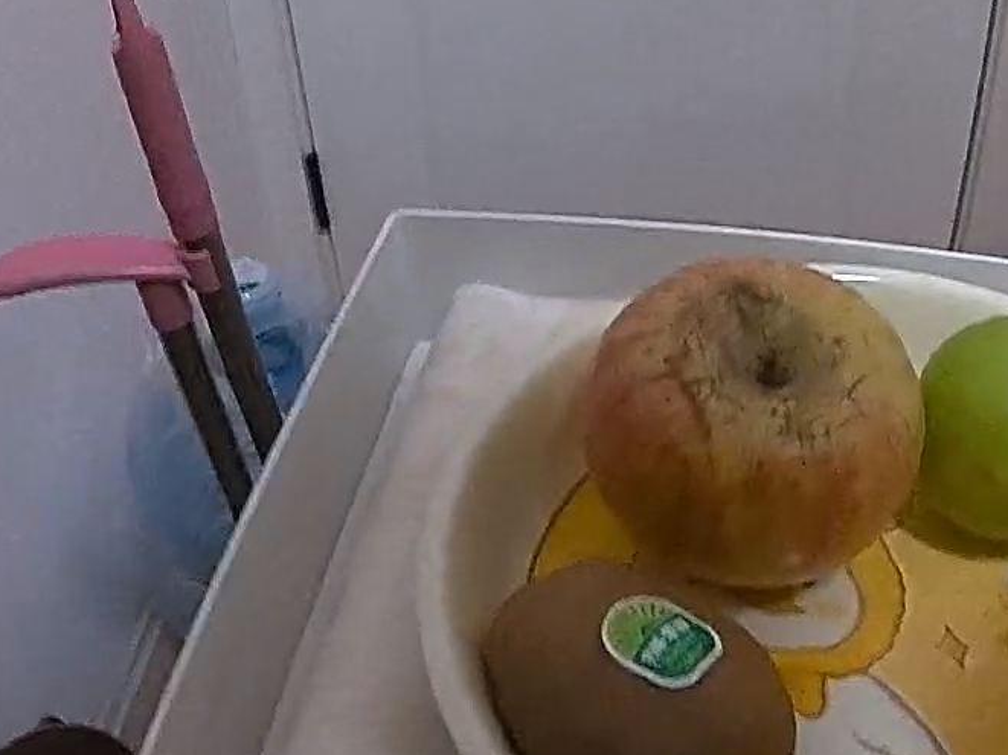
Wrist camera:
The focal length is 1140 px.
[request] Going by the photo, to move the cream plate at x=918, y=661 to where the yellowish apple at x=747, y=392 is, would you go right or left?
[reply] Left.
[request] In the picture, would the cream plate at x=918, y=661 be moved right or left to get to the brown kiwi at x=647, y=716?
[reply] Left.
[request] Is a gripper opening of 0.09 meters too small to fit around the yellowish apple at x=747, y=392?
[reply] Nope.
[request] Direction in the image for moving the yellowish apple at x=747, y=392 to the cream plate at x=918, y=661? Answer up or down.
[reply] Down.
[request] To reach the brown kiwi at x=647, y=716, which vertical direction in the picture must the yellowish apple at x=747, y=392 travel?
[reply] Down.
